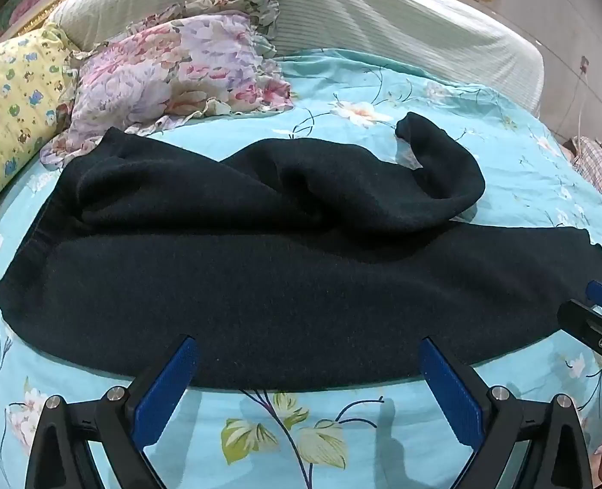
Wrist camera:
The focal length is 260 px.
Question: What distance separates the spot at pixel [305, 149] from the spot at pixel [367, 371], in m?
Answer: It's about 0.173 meters.

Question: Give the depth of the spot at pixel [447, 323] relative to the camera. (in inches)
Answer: Its depth is about 6.2 inches.

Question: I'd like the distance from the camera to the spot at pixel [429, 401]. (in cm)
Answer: Somewhere near 12.5 centimeters.

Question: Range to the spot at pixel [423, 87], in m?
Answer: Maybe 0.492 meters.

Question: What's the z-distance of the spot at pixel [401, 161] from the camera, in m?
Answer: I'd say 0.312 meters.

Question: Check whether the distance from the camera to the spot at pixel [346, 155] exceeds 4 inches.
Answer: yes

